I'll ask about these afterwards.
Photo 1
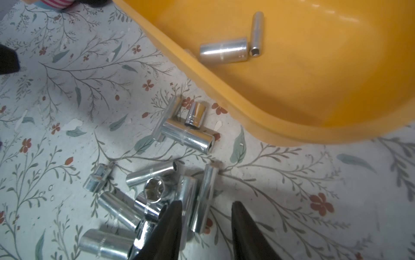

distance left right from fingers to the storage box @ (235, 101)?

1.4 cm right

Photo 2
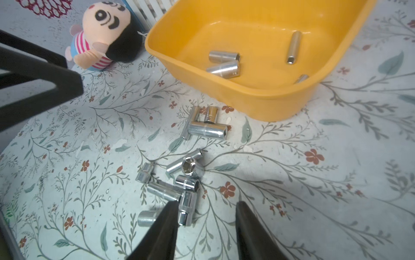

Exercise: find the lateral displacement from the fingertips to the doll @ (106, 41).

19.7 cm left

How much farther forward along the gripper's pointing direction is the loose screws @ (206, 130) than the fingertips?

9.5 cm

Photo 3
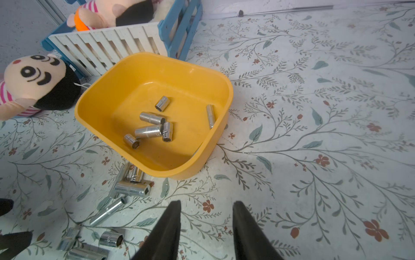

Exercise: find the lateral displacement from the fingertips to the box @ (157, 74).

10.5 cm left

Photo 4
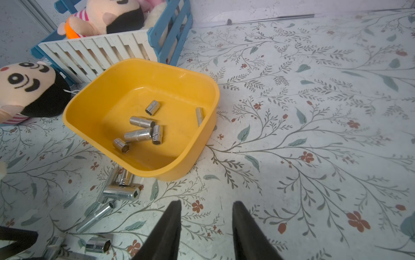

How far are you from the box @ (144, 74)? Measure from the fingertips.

29.3 cm

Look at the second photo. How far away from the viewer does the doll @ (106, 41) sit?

28.4 cm

